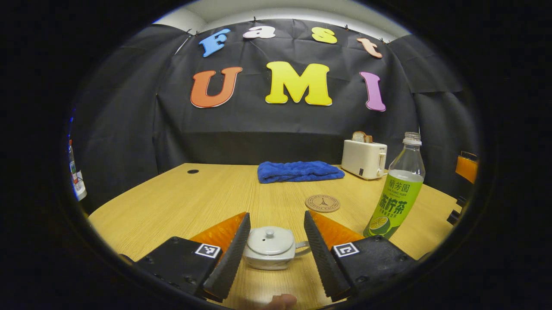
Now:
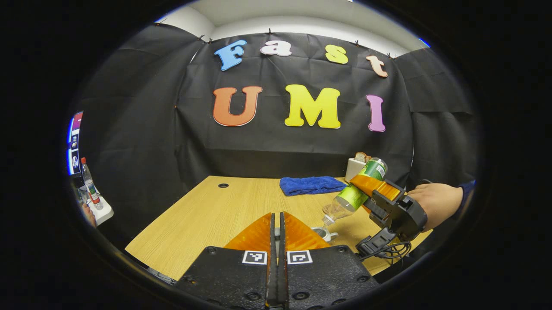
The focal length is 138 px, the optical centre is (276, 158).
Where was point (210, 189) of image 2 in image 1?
[177, 175]
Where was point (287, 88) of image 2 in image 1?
[268, 65]
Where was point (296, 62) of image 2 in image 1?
[280, 42]
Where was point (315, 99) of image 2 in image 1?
[300, 74]
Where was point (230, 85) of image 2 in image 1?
[210, 68]
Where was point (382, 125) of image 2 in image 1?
[382, 104]
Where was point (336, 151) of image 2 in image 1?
[328, 131]
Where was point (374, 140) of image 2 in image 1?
[374, 123]
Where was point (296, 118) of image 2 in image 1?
[279, 94]
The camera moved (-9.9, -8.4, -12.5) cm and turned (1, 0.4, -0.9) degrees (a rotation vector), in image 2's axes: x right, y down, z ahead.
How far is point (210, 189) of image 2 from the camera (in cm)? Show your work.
In image 1: (177, 175)
Lens distortion: too large to triangulate
Estimated depth ≈ 58.0 cm
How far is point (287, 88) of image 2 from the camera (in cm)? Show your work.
In image 1: (268, 65)
Lens distortion: too large to triangulate
Estimated depth ≈ 71.8 cm
